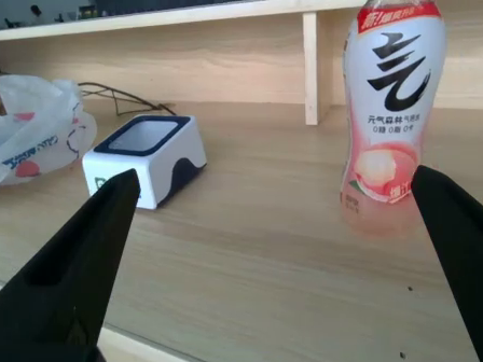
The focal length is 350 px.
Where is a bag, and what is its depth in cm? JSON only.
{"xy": [0, 150], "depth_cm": 40.2}
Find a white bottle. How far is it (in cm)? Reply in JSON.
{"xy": [396, 44], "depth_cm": 21.7}
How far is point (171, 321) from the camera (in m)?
0.258
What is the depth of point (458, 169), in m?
0.383
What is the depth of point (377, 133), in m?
0.253
